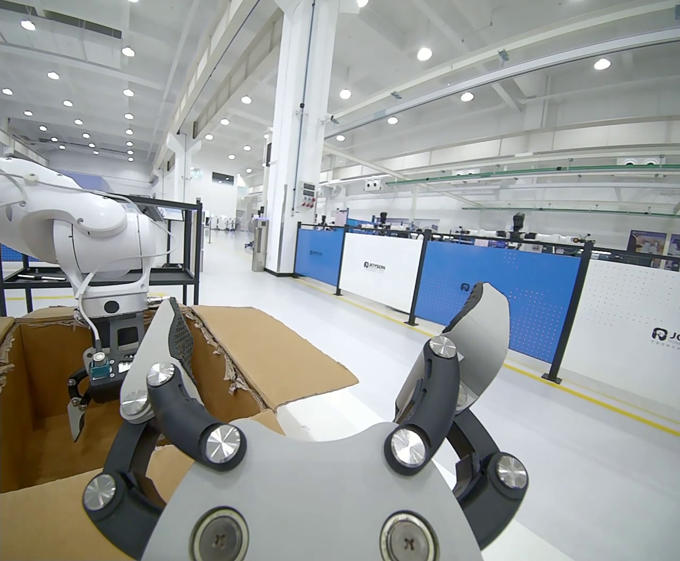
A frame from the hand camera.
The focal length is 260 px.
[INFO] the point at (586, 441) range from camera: 1.3 m
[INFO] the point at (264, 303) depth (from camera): 3.2 m
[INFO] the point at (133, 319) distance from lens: 0.3 m
